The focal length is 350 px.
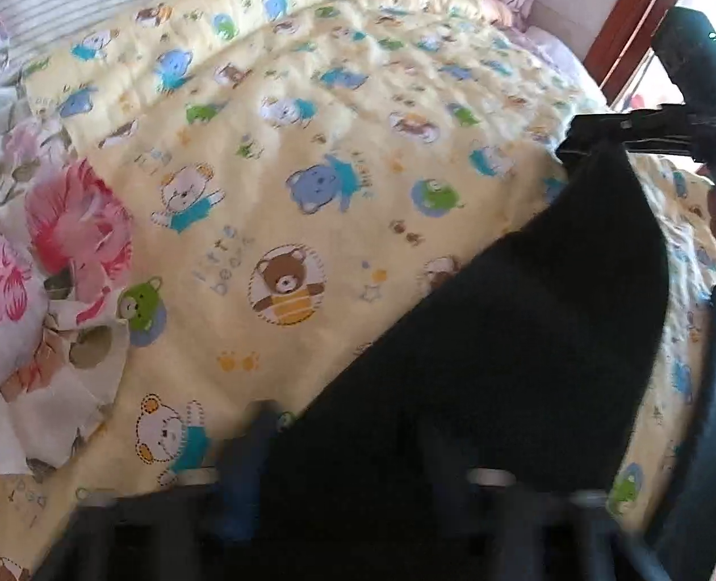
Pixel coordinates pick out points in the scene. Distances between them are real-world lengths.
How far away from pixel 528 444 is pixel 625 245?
102 mm

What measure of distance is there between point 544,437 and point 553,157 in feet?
0.66

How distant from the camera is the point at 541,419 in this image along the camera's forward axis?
12.0 centimetres

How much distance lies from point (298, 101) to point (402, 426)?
0.18 metres

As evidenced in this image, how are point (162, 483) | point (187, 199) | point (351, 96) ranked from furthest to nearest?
point (351, 96) → point (187, 199) → point (162, 483)

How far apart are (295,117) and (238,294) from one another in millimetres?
110

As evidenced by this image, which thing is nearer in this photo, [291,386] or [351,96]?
[291,386]

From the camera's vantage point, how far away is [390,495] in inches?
4.16

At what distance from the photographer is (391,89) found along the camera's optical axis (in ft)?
0.70

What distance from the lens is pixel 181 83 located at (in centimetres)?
18.5

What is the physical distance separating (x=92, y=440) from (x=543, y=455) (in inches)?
7.23

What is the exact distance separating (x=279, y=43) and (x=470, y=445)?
295mm

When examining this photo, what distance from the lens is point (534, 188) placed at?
19.3 cm

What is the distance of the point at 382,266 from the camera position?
146mm

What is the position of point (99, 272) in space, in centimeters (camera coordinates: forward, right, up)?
(12.1, -11.1, 1.1)

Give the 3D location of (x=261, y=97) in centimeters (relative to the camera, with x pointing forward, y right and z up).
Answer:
(18.1, -5.6, 11.7)

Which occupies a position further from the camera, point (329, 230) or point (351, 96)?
point (351, 96)

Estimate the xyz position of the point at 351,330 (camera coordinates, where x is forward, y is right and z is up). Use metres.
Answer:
(0.133, -0.003, -0.015)

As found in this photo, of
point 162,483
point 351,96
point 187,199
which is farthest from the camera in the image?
point 351,96

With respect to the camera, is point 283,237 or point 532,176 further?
point 532,176

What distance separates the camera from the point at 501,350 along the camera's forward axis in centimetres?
12.6

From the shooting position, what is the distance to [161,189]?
0.466 feet

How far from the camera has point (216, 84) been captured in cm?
18.5
